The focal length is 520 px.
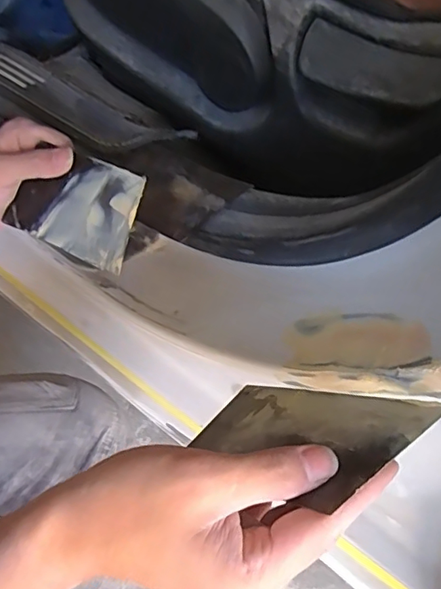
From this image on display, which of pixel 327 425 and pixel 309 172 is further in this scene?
pixel 309 172

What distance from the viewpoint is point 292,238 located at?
346 millimetres

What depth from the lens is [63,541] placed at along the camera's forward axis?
20.9cm

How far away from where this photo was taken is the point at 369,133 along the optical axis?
1.335ft

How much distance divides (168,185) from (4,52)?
245 mm

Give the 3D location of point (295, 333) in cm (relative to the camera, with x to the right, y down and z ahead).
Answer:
(4.9, 2.8, 34.4)

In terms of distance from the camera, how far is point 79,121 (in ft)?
1.635

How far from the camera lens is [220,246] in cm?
39.6

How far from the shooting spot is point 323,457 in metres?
0.227

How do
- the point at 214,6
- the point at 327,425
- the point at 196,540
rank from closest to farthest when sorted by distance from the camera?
the point at 196,540 → the point at 327,425 → the point at 214,6

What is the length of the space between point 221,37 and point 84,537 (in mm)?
361

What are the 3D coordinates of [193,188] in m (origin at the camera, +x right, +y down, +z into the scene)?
(-0.022, -0.080, 0.435)

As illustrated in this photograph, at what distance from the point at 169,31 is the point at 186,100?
0.192ft

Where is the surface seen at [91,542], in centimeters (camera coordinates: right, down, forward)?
(-5.5, 10.6, 20.6)

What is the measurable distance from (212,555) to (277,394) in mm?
125

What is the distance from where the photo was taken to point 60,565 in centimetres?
20.9

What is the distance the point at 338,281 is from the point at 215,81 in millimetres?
218

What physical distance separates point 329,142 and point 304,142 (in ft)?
0.076

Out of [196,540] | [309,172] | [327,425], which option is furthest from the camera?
[309,172]

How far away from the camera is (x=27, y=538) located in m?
0.212

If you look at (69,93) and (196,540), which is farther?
(69,93)

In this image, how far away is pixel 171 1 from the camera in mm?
428

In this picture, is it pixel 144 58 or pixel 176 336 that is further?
pixel 144 58
